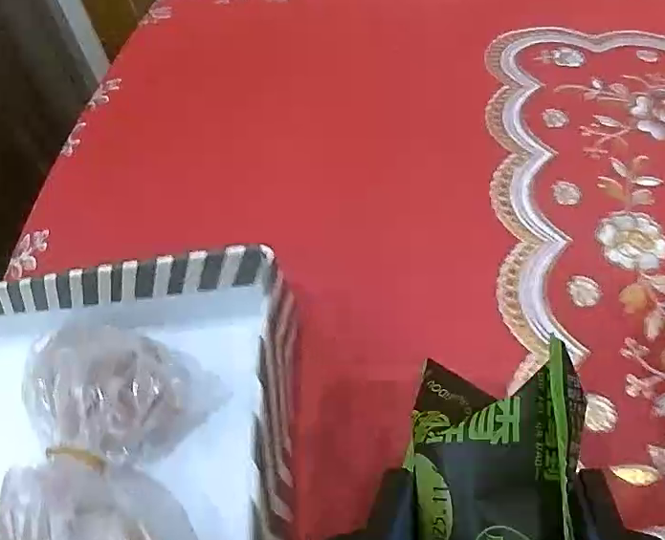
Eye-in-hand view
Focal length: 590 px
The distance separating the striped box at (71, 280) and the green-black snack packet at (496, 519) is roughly 16cm.
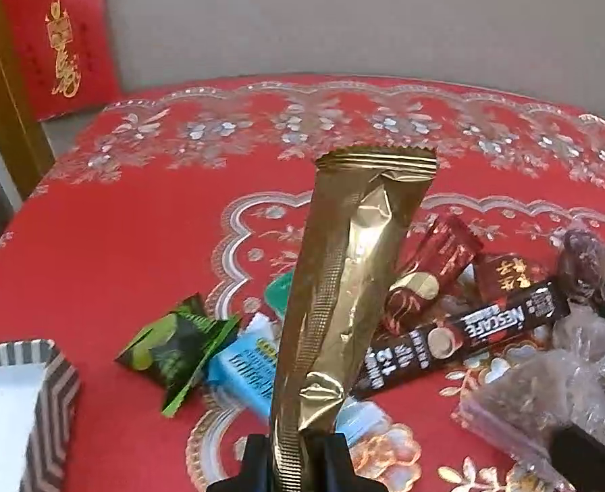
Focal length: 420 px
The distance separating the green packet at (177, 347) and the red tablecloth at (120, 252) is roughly 13cm.
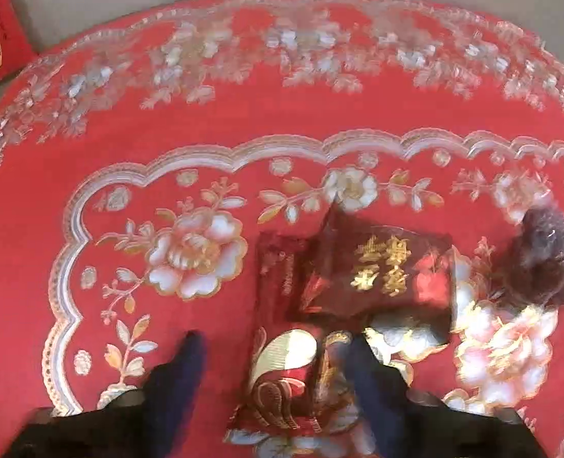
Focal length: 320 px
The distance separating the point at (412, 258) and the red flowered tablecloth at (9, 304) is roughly 21cm.
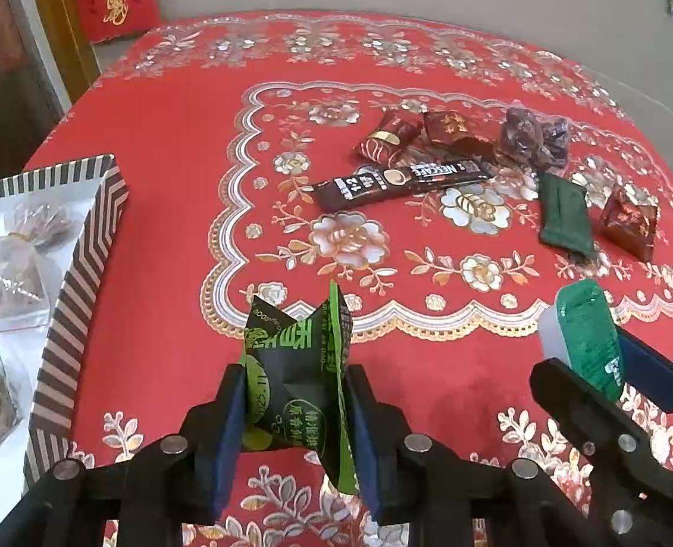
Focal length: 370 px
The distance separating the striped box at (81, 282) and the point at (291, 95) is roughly 26cm.
